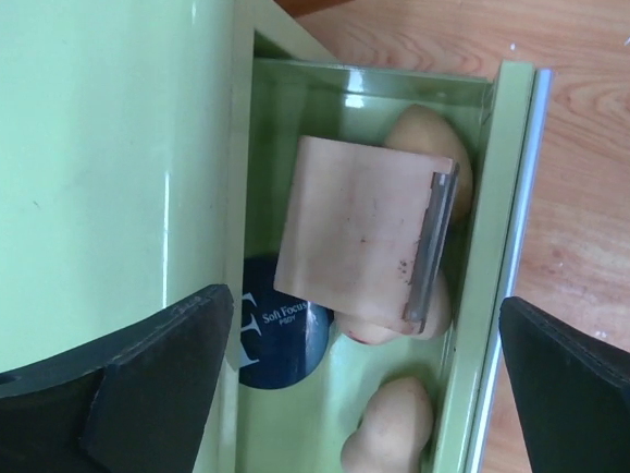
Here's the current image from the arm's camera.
Find the difference in distance from the camera, the spot at x=558, y=257 versus the spot at x=513, y=323. (Unit: centimeters)
Answer: 14.4cm, approximately.
The dark round compact at x=276, y=343 is how far from the camera in centimeters?
Answer: Approximately 21.9cm.
What's the distance between the dark round compact at x=276, y=343 and the spot at x=469, y=253 in centimeters?
Answer: 10.2cm
Is the spot at x=361, y=440 set back farther from the camera than the spot at x=469, y=253? Yes or no?
Answer: yes
the depth at the spot at x=386, y=216 in centimeters?
Answer: Maybe 17.8cm.
What's the distance to the spot at x=430, y=347 from the camera position in centimeters?
Answer: Roughly 22.3cm from the viewpoint.
The spot at x=594, y=393 and the spot at x=386, y=216: distance in centimeters?
Answer: roughly 10.6cm
